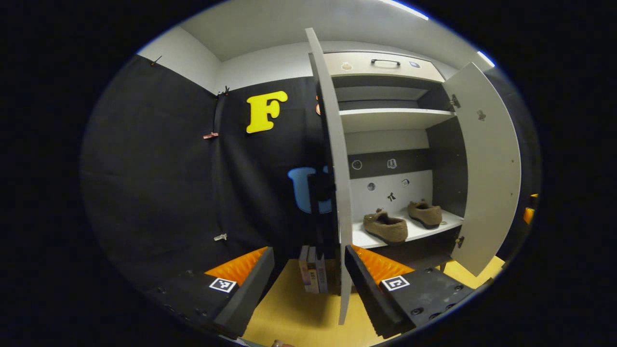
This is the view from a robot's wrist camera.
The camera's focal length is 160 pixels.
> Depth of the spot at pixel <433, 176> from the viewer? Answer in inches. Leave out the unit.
22.7
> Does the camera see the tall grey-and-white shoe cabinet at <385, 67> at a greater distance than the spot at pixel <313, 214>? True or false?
false
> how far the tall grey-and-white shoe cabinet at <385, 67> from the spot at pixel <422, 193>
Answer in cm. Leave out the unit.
65.6
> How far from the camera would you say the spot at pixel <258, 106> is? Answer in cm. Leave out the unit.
91.7
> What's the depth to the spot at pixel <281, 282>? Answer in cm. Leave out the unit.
65.6
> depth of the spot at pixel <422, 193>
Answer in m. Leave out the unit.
0.603
